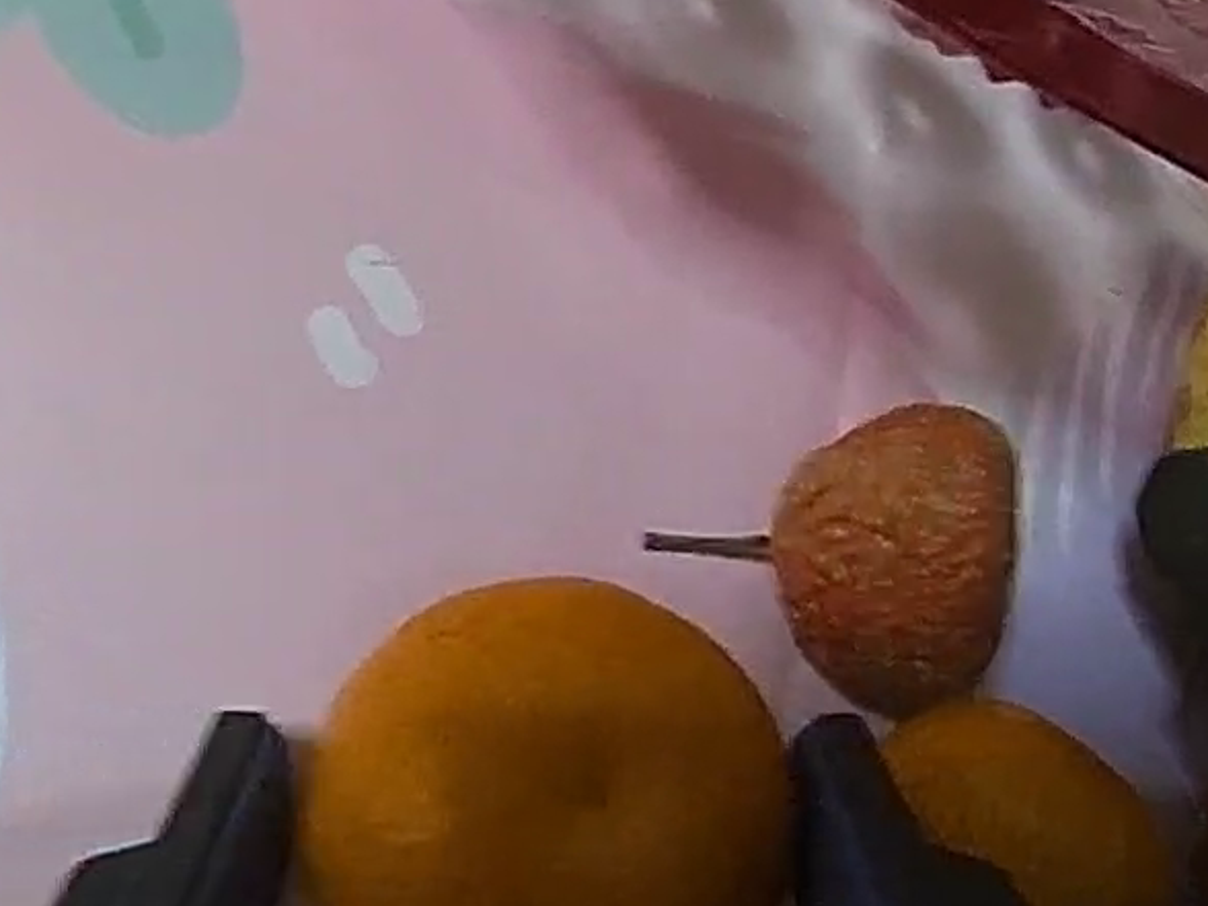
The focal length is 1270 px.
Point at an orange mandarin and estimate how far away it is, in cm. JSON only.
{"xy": [543, 814], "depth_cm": 10.1}
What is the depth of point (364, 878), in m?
0.103
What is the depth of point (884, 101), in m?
0.176
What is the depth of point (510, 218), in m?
0.152
